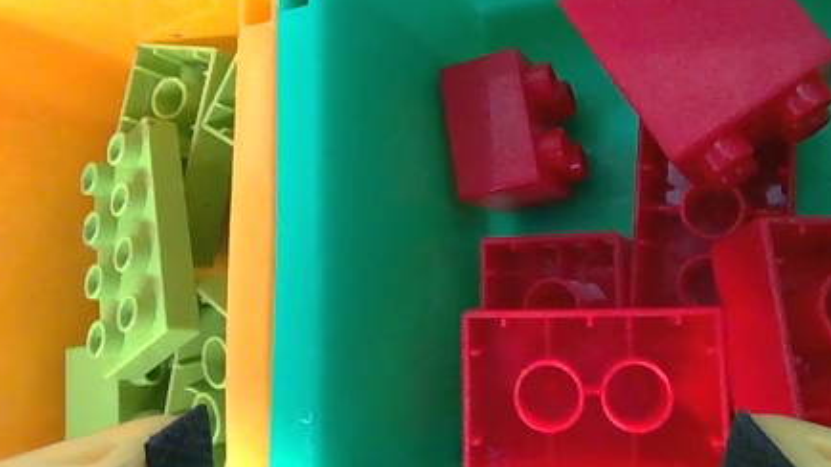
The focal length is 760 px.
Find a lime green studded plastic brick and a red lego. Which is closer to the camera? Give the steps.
Lime green studded plastic brick: pixel (142, 276), depth ≈ 19.0 cm
Red lego: pixel (703, 41), depth ≈ 12.9 cm
Compare the depths: 12.9 < 19.0
Closer: red lego
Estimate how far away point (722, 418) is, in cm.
13.5
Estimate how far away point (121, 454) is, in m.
0.08
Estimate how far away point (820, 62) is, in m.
0.12
